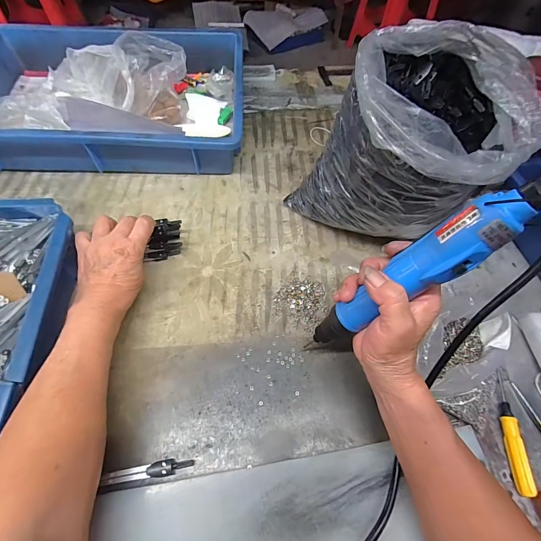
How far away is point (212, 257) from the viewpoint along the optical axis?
43.6cm

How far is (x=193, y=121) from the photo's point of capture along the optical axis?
0.550 meters

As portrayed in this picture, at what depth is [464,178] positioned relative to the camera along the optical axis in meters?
0.281

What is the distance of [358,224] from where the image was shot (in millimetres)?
403

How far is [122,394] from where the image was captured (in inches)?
13.40

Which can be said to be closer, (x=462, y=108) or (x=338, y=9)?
(x=462, y=108)

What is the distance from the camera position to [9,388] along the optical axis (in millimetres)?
270

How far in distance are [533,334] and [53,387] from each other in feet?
1.626

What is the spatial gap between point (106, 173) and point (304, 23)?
179.1 cm

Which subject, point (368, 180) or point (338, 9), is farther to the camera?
point (338, 9)

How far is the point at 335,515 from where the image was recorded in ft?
0.919

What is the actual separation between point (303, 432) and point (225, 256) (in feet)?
0.785

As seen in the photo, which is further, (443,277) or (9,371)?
(9,371)

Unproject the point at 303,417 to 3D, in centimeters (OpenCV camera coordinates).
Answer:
(3.5, 15.5, 33.1)

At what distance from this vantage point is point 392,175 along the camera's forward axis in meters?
0.311

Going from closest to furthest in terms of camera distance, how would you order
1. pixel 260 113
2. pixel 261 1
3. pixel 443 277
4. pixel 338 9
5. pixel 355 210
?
pixel 443 277 → pixel 355 210 → pixel 260 113 → pixel 338 9 → pixel 261 1

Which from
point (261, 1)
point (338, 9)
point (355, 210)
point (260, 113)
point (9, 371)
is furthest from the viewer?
point (261, 1)

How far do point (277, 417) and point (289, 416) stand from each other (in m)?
0.012

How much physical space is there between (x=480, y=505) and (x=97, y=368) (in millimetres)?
329

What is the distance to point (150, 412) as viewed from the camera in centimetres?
33.1

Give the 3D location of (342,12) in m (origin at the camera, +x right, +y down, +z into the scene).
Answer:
(0.386, -1.386, 1.697)

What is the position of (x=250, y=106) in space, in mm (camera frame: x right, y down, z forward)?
(-37, -307, 595)

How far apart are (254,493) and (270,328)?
165mm
